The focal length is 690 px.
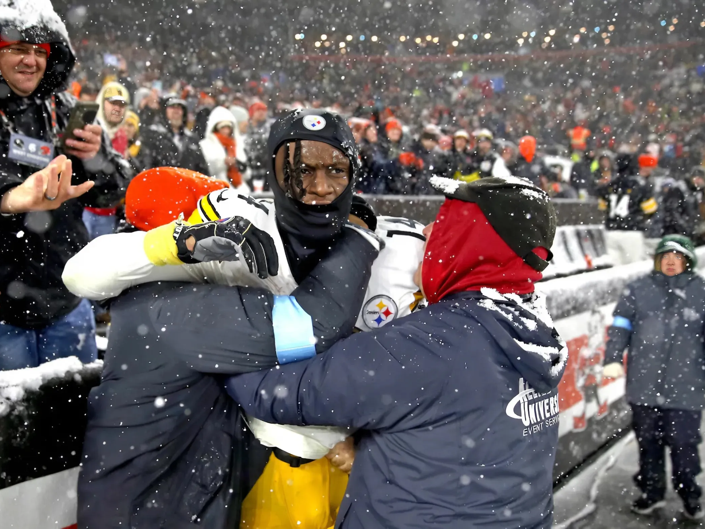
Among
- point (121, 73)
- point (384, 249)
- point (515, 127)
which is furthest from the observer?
point (515, 127)

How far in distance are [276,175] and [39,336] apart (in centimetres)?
137

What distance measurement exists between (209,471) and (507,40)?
37984 millimetres

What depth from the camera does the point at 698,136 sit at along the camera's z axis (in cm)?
2681

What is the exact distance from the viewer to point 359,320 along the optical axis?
239cm

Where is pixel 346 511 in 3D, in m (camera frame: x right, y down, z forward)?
(-0.02, 0.72, 2.03)

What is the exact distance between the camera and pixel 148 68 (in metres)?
22.7

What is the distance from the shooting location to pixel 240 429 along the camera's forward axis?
214cm

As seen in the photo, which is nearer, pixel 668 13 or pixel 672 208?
pixel 672 208

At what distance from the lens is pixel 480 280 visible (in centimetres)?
197

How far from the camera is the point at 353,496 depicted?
2.01 m

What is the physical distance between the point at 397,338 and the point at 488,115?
1120 inches

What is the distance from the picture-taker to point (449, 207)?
2.05m

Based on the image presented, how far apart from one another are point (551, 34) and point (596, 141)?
12.8 m

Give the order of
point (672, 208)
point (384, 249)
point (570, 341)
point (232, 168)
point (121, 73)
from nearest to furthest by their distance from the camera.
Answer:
1. point (384, 249)
2. point (570, 341)
3. point (232, 168)
4. point (672, 208)
5. point (121, 73)

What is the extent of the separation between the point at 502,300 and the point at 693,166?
23356 millimetres

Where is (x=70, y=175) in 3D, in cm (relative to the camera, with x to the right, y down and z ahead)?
(-89, -28, 214)

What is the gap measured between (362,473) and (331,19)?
32.6 metres

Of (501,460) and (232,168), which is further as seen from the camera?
(232,168)

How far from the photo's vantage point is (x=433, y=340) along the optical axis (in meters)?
1.87

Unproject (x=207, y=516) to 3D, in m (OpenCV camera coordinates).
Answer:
(-0.43, 0.75, 2.03)

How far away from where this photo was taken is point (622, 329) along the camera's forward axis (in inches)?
193

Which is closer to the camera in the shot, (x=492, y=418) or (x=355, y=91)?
(x=492, y=418)
